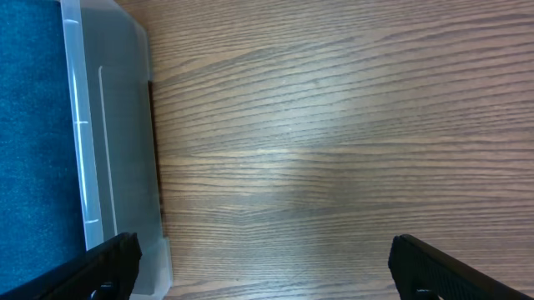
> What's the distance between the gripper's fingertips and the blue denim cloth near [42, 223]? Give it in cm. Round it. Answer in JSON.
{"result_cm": 24}
